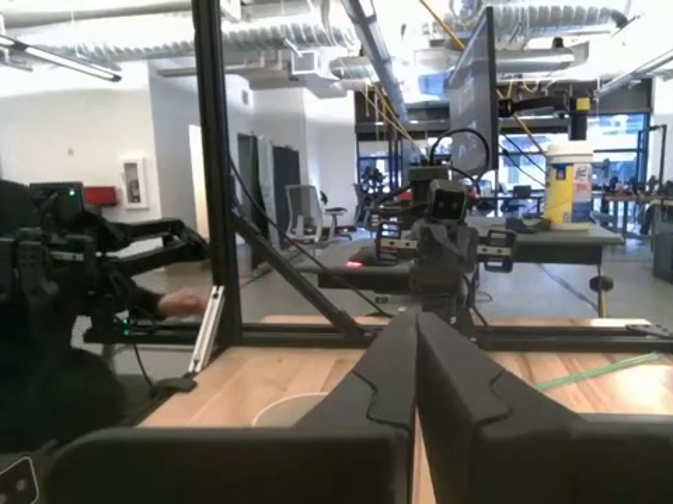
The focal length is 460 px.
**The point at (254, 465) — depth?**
about 36 mm

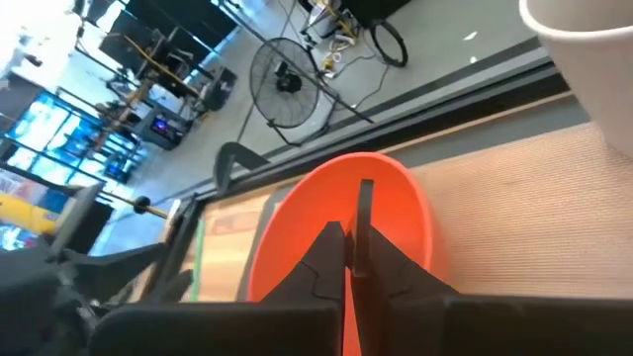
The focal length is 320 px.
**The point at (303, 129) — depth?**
about 2203 mm

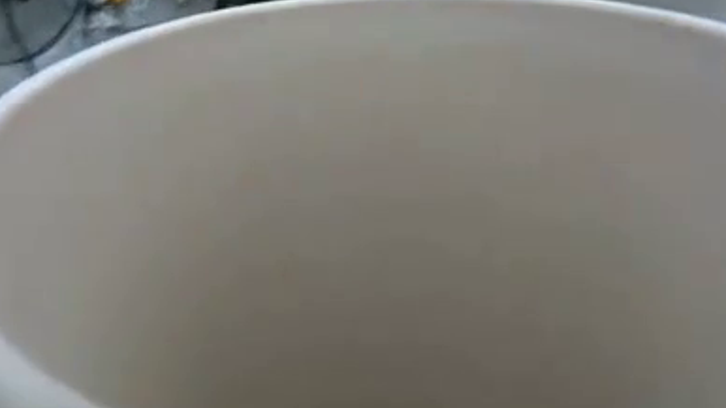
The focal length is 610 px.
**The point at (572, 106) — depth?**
about 98 mm

